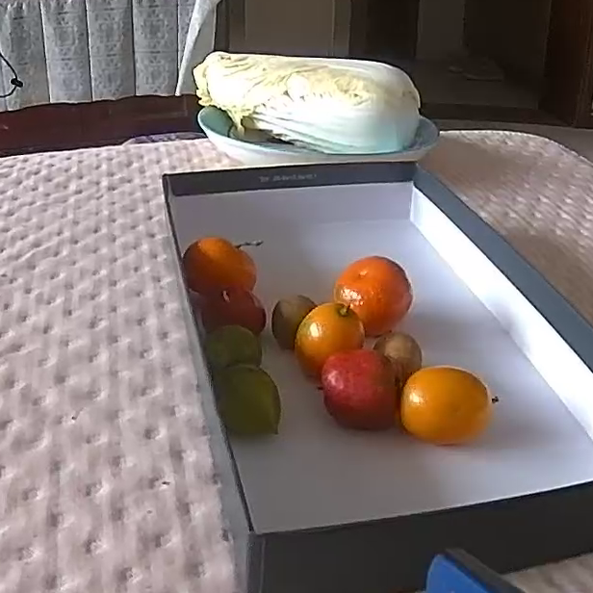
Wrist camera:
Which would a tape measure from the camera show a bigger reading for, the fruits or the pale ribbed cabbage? The pale ribbed cabbage
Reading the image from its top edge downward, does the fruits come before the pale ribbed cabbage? No
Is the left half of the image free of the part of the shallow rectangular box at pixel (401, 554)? Yes
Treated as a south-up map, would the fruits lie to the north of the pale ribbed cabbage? Yes
